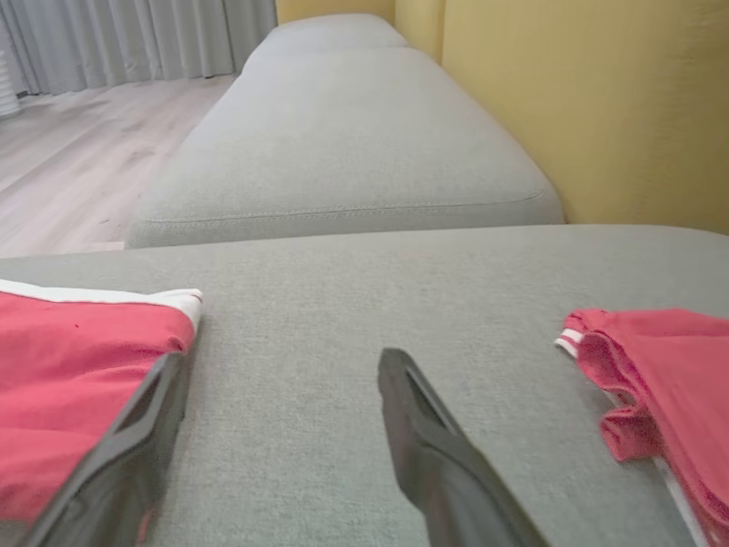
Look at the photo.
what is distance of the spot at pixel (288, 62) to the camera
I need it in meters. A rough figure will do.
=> 1.32 m
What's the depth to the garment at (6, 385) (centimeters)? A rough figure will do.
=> 21 cm
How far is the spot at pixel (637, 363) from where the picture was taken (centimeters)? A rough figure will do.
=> 23 cm
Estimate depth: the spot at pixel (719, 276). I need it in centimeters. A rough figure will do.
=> 38 cm
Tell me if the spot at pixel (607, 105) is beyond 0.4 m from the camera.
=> yes
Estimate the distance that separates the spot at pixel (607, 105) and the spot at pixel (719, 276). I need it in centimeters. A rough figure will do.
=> 28 cm
